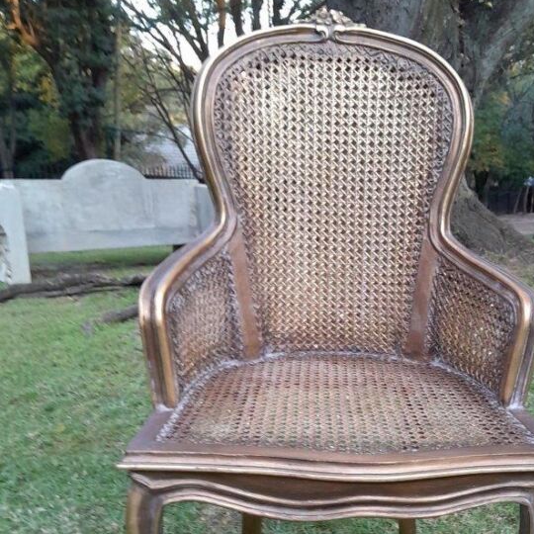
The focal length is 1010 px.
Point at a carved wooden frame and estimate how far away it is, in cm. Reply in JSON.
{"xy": [342, 473], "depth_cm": 127.7}
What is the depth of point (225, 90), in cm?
171.0
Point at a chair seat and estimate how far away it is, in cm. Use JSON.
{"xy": [340, 415], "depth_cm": 144.2}
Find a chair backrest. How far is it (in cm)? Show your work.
Pixel: (330, 175)
Opposite edges: (327, 15), (342, 347)
Apparent span = √((342 - 327)² + (347 - 15)²) = 332 px
Physical span ≈ 59.4 cm
Depth = focal length · physical span / apparent span = 1010 · 59.4 / 332 = 180.7 cm
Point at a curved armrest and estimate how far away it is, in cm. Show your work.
Pixel: (189, 317)
Opposite edges: (165, 406), (207, 236)
Apparent span = √((207 - 165)² + (406 - 236)²) = 175 px
Physical span ≈ 26.2 cm
Depth = focal length · physical span / apparent span = 1010 · 26.2 / 175 = 151.2 cm
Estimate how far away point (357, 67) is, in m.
1.776
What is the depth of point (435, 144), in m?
1.783
